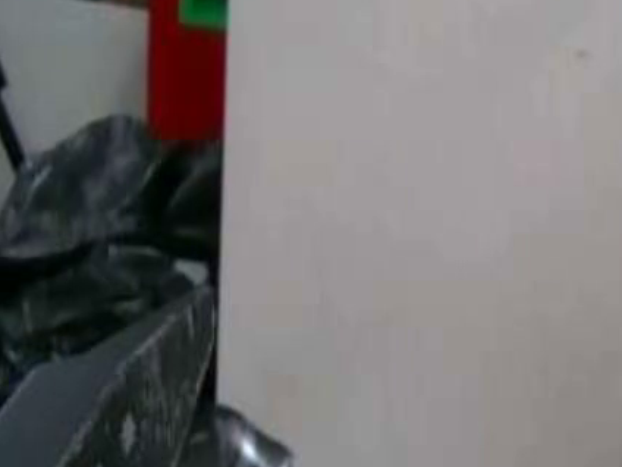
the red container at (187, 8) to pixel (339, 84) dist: 26.3 centimeters
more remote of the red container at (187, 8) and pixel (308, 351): the red container at (187, 8)
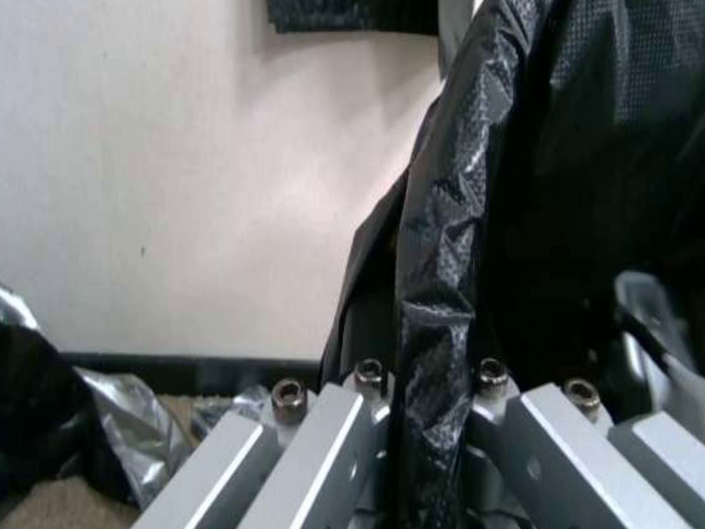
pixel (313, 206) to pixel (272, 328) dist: 14.2 centimeters
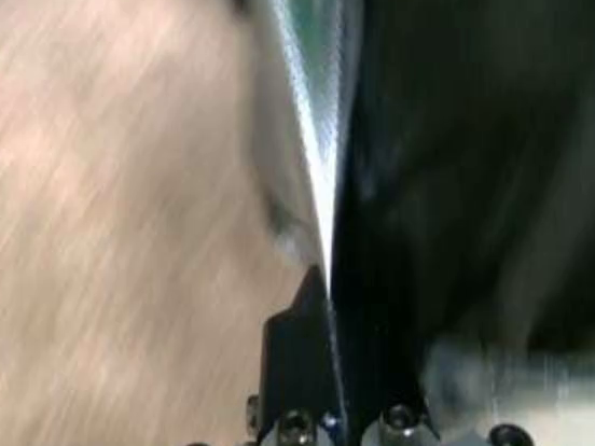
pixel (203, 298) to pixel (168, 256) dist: 3.1 centimeters
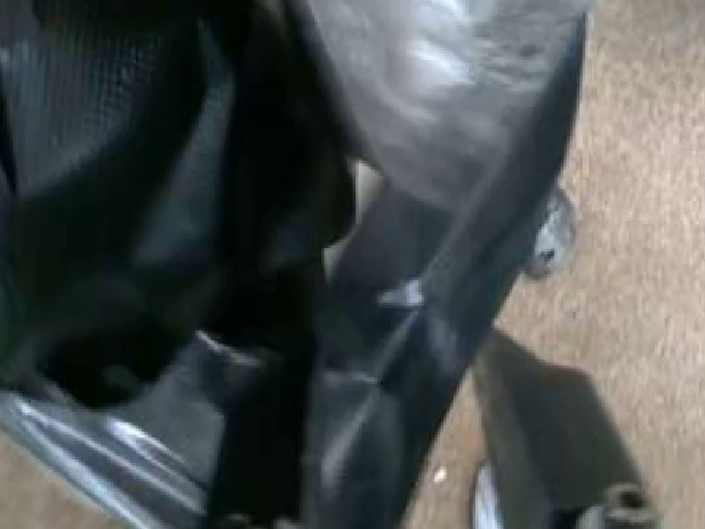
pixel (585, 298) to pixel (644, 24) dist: 17.3 centimeters
